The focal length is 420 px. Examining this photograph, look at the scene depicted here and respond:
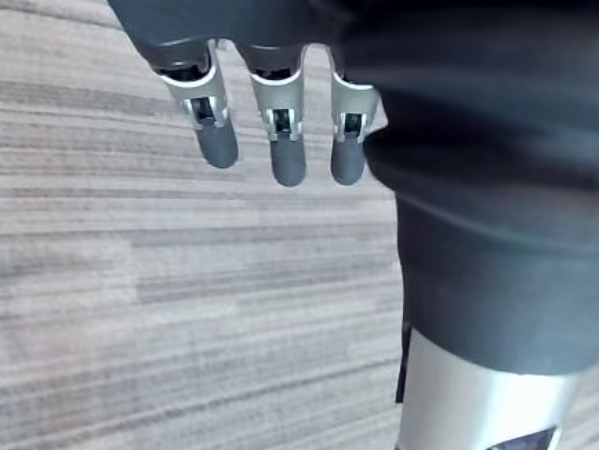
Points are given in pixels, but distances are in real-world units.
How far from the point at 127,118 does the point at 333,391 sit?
46.2 centimetres

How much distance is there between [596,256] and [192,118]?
0.130 meters

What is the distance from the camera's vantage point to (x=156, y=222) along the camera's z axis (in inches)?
22.16

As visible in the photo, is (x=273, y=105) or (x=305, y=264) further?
(x=305, y=264)

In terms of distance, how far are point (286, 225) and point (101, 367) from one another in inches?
11.22

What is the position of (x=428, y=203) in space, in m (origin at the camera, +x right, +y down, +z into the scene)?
(0.021, -0.003, 0.065)

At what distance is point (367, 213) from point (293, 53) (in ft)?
1.984

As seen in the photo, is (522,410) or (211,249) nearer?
(522,410)

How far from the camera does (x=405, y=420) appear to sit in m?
0.095

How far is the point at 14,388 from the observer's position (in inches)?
18.89

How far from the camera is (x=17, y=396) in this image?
47.9 centimetres

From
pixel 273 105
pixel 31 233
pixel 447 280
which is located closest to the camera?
pixel 447 280

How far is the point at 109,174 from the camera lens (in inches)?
21.69

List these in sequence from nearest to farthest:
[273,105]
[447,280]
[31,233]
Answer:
[447,280] → [273,105] → [31,233]

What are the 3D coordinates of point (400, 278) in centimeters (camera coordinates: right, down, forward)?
(17.4, 9.2, 69.7)

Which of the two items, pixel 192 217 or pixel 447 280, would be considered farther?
pixel 192 217

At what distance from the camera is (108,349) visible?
0.519 meters

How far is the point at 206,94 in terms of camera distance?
138 mm

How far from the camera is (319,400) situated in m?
0.599

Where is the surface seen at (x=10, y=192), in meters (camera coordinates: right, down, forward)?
(-0.307, -0.034, 0.509)

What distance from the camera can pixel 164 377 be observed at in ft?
1.755

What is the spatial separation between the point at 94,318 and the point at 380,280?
1.309 feet

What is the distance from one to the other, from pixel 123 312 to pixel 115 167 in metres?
0.176
